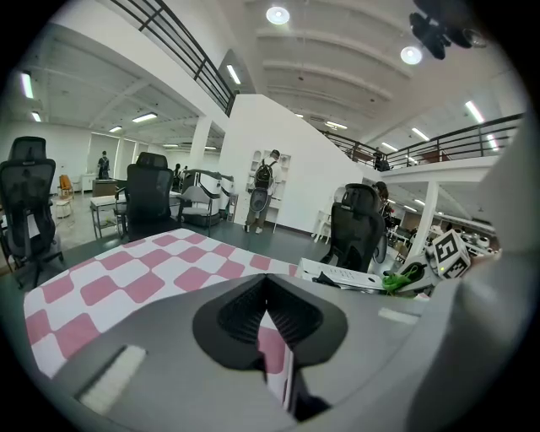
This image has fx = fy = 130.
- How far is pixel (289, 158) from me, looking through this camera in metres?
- 2.95 m.
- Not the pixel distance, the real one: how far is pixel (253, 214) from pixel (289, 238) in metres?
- 0.99 m.
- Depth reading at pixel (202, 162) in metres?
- 2.64 m.
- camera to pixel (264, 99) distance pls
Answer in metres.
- 2.81 m.
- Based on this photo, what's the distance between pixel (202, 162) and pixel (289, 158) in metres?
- 2.10 m.
